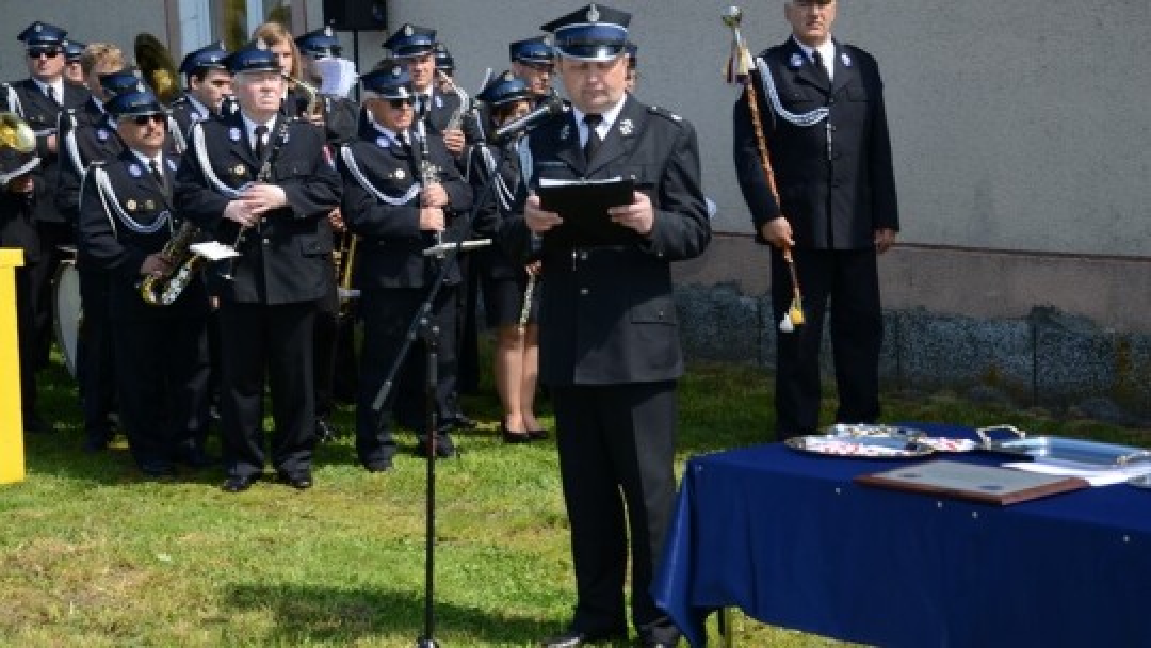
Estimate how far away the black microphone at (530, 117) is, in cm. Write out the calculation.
Edges: (492, 139), (566, 99)
Actual size across the line of sight ≈ 26.5 cm
Size in the image = √((566 − 492)² + (139 − 99)²) = 84 px
Focal length ≈ 2070 px
Distance from the camera = focal length × actual size ÷ size in the image = 2070 × 26.5 ÷ 84 = 653.0 cm
